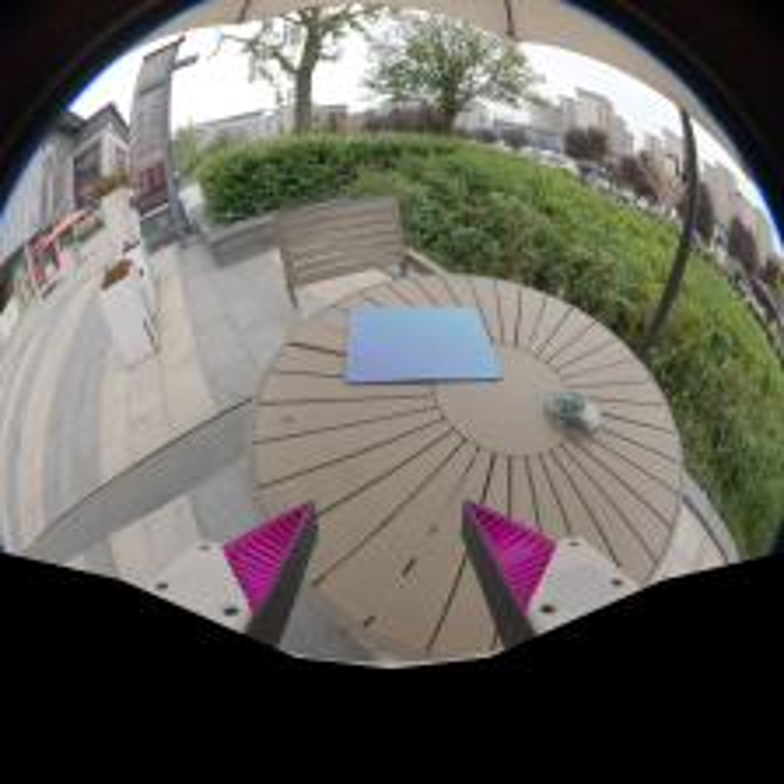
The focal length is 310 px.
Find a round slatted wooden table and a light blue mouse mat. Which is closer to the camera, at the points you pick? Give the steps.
Round slatted wooden table: pixel (386, 474), depth ~ 38.5 cm
Light blue mouse mat: pixel (425, 341), depth ~ 55.6 cm
Depths: 38.5 < 55.6
Closer to the camera: round slatted wooden table
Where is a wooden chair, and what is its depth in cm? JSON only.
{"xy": [341, 246], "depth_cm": 103.5}
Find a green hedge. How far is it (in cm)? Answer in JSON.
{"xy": [526, 211], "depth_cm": 170.6}
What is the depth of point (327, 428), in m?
0.43
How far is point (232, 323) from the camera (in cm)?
187.9
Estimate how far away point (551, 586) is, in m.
0.07
